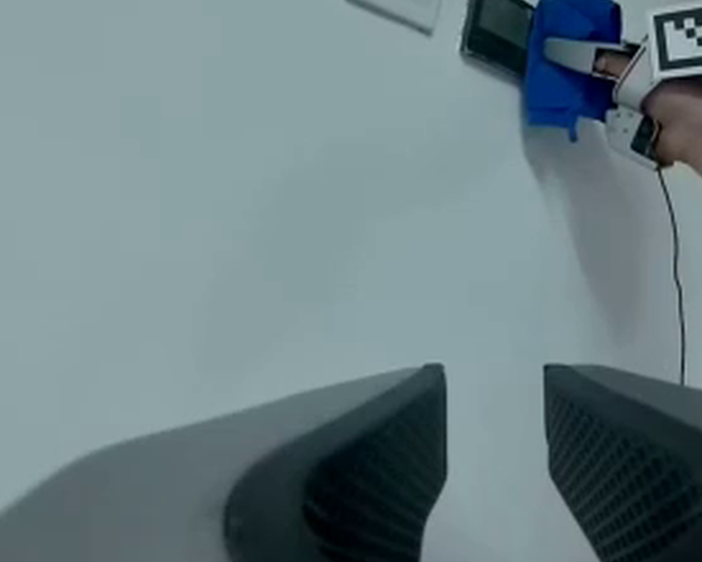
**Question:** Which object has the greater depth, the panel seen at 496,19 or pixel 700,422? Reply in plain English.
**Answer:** The panel seen at 496,19, I'd say.

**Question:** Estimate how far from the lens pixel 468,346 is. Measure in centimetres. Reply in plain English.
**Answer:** That's 37.7 cm.

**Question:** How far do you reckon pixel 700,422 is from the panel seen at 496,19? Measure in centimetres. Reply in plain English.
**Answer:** About 38.1 cm apart.

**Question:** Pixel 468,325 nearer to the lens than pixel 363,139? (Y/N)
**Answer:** N.

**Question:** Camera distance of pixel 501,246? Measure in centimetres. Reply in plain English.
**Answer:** Close to 36.8 cm.

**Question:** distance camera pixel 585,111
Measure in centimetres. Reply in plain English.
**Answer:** I'd estimate 30.0 cm.

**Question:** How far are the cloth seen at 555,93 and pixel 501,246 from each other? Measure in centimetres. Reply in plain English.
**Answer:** They're about 16.8 cm apart.

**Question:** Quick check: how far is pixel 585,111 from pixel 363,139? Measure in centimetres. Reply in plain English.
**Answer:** Straight line: 22.2 cm.

